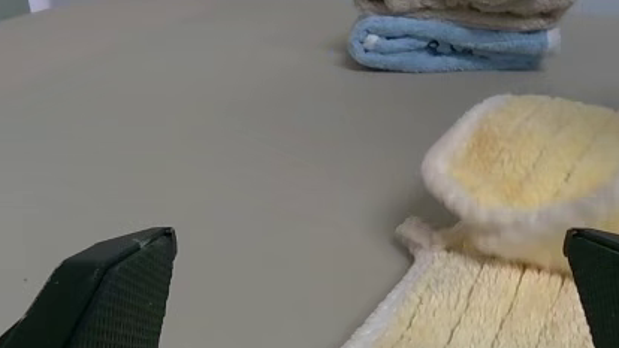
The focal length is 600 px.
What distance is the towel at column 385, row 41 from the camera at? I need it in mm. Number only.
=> 462
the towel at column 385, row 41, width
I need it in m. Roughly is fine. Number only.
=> 0.04
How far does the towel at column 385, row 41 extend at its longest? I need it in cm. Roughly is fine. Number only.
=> 15
